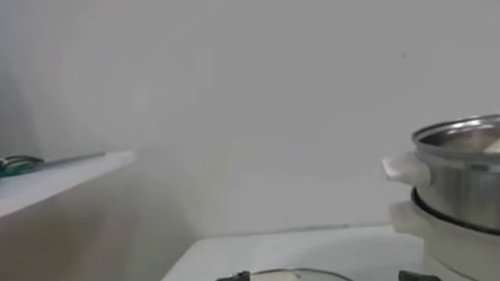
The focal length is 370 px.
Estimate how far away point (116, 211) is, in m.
0.78
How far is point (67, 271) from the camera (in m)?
0.82
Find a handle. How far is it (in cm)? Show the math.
Pixel: (406, 170)
Endpoints: (383, 169), (429, 169)
Size in pixels = 429 - 383 = 46 px
Actual size ≈ 5.0 cm
Depth = focal length · actual size / size in pixels = 370 · 5.0 / 46 = 40.2 cm
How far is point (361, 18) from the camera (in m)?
0.65
